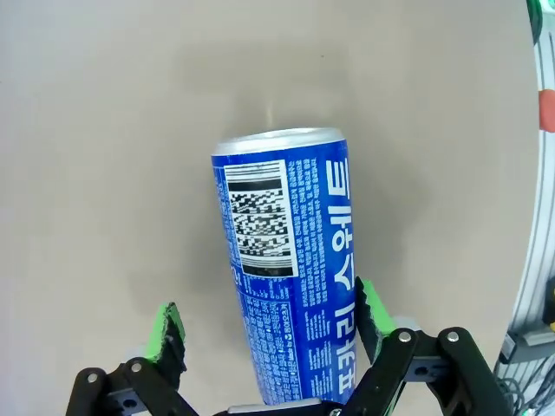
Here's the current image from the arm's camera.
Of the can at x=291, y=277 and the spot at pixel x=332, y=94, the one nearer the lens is the can at x=291, y=277.
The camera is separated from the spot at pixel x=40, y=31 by 124 mm.
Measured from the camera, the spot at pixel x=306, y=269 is 108 mm away.
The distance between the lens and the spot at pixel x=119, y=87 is 138 mm.
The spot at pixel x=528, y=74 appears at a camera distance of 140 mm.
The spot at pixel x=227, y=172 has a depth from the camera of 106 mm.
